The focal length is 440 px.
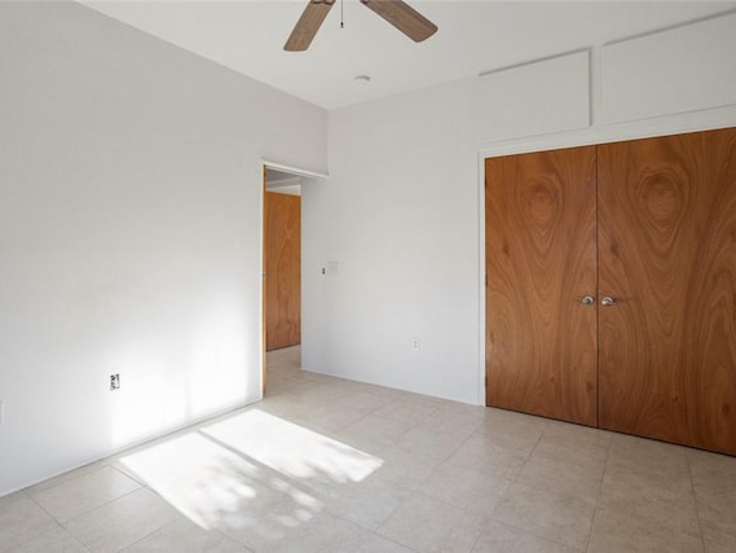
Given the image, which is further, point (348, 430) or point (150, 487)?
point (348, 430)

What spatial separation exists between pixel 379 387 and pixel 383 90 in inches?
108

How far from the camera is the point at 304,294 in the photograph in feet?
15.7

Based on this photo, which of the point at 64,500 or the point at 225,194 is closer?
the point at 64,500

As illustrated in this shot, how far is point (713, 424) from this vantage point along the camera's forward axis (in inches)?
111

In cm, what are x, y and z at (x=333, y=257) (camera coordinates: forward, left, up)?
(454, 37, 20)

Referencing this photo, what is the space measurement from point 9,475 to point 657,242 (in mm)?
4121

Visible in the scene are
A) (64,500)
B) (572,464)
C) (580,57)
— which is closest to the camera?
(64,500)

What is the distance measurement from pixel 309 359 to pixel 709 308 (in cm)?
350

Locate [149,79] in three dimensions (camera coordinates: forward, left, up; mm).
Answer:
(2939, 1490, 1339)

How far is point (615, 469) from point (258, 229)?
3.10 m

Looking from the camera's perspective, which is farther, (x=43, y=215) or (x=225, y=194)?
(x=225, y=194)

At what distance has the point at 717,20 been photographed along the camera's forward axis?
2.70 metres

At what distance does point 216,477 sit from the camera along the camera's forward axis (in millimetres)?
2485

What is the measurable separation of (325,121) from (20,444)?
11.9 feet

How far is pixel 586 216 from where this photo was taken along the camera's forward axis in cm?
320

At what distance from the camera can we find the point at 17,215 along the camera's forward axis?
231cm

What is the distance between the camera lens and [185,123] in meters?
3.17

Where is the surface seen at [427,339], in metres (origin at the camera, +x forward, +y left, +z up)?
(3.94, -0.53, -0.57)

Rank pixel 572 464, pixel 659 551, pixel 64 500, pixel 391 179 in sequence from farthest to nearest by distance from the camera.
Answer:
pixel 391 179 → pixel 572 464 → pixel 64 500 → pixel 659 551

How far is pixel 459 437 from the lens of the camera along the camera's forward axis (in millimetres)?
3047

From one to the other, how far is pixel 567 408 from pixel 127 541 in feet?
9.63

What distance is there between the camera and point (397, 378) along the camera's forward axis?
4129mm
